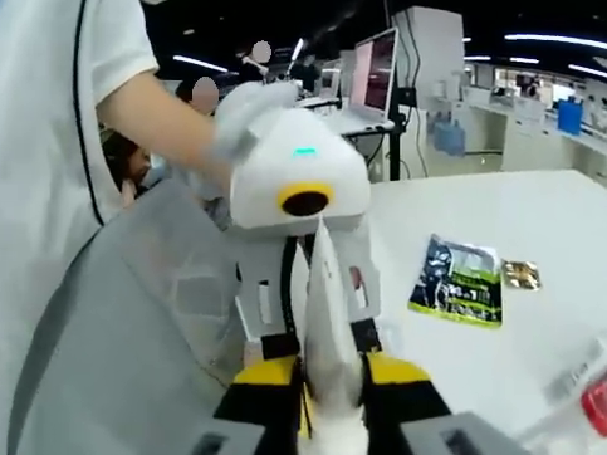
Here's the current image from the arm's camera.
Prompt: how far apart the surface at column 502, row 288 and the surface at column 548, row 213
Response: around 32 centimetres

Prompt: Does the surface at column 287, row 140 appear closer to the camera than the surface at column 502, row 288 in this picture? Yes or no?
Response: yes

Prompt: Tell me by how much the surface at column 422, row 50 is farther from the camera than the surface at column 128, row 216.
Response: around 300 centimetres

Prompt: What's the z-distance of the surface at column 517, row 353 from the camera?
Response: around 18 centimetres

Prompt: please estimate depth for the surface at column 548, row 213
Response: around 39 centimetres

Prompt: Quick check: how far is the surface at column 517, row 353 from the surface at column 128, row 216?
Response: around 43 centimetres

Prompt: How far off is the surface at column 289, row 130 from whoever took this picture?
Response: around 12 centimetres

